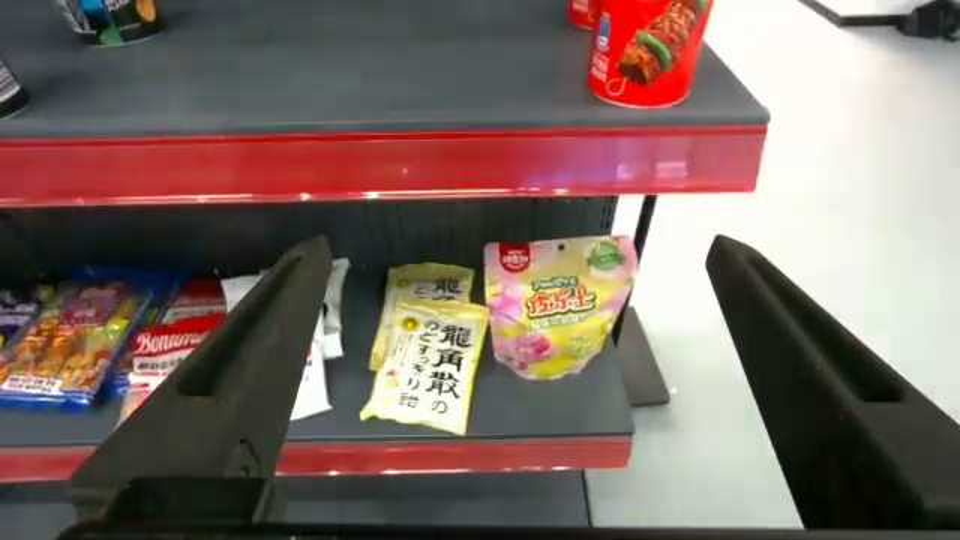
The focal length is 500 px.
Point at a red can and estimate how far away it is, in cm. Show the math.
Location: (648, 32)
Endpoints: (591, 54), (698, 54)
Apparent size = 698 − 591 = 107 px
Physical size ≈ 6.2 cm
Distance from the camera = focal length × physical size ÷ apparent size = 500 × 6.2 ÷ 107 = 29.0 cm
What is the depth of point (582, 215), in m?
0.763
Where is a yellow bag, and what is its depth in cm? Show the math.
Location: (422, 395)
Endpoints: (386, 355), (474, 373)
Apparent size = √((474 − 386)² + (373 − 355)²) = 90 px
Physical size ≈ 12.1 cm
Distance from the camera = focal length × physical size ÷ apparent size = 500 × 12.1 ÷ 90 = 67.2 cm
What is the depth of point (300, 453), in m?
0.624
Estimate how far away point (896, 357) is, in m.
1.319
